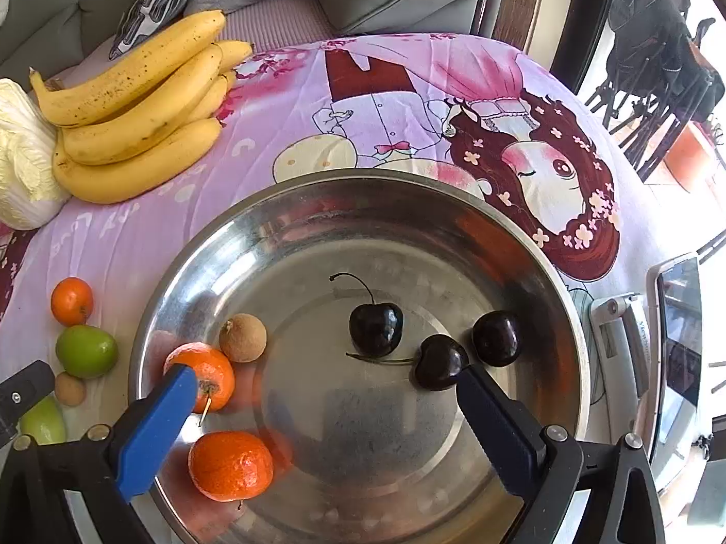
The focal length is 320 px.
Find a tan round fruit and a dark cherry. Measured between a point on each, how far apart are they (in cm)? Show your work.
Tan round fruit: at (242, 338), depth ≈ 14.9 cm
Dark cherry: at (442, 357), depth ≈ 13.7 cm
Offset in the image plane ≈ 9.6 cm
Depth offset = 14.9 - 13.7 = 1.2 cm
Total distance = √(offset in the image plane² + depth offset²) = √(9.6² + 1.2²) = 9.7 cm
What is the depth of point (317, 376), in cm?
15.9
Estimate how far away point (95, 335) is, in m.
0.156
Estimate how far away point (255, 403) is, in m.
0.155
